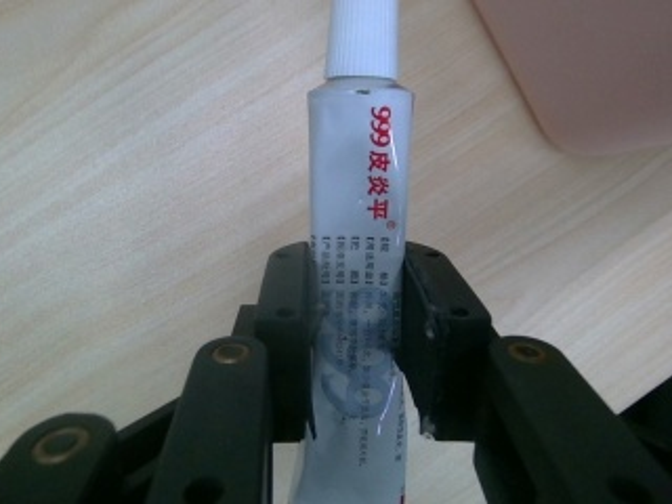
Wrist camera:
range to the surface at (240,418) = 5.7 cm
measured depth of the surface at (74,330) = 16.0 cm
the surface at (318,280) depth = 9.6 cm
nearest pick (the surface at (387,353), the surface at (505,263)) = The surface at (387,353)
